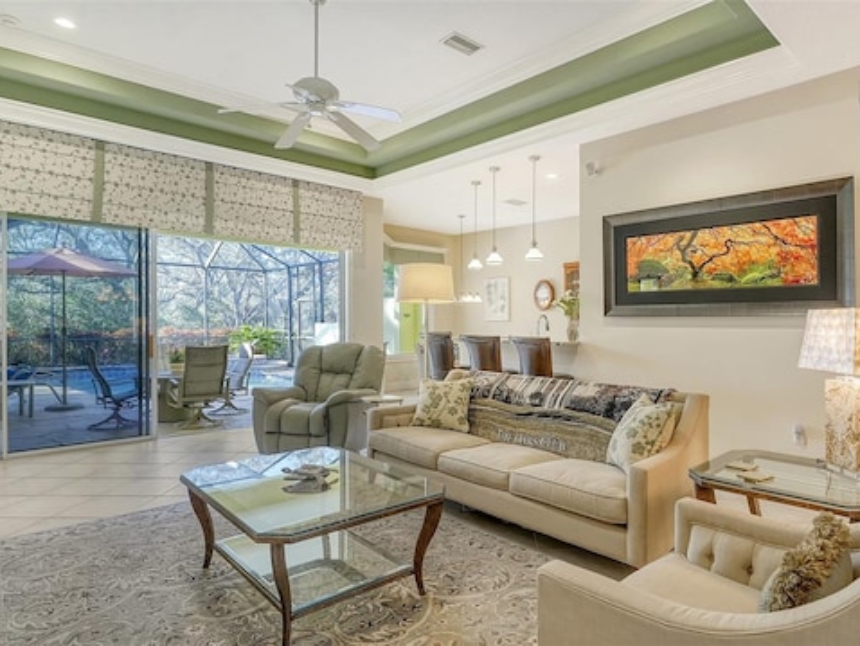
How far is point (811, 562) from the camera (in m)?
1.16
